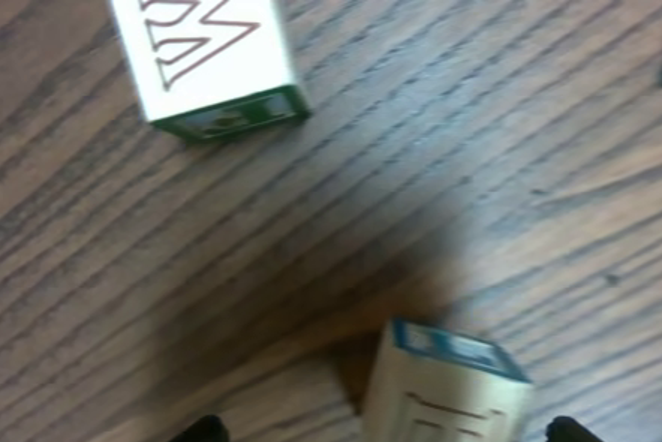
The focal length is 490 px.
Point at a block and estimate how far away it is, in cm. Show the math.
Location: (205, 45)
Endpoints: (133, 77), (286, 39)
Apparent size = √((286 - 133)² + (77 - 39)²) = 158 px
Real size ≈ 2.9 cm
Depth = focal length × real size / apparent size = 490 × 2.9 / 158 = 9.0 cm
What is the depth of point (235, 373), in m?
0.128
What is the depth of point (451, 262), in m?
0.124
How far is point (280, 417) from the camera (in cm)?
12.9
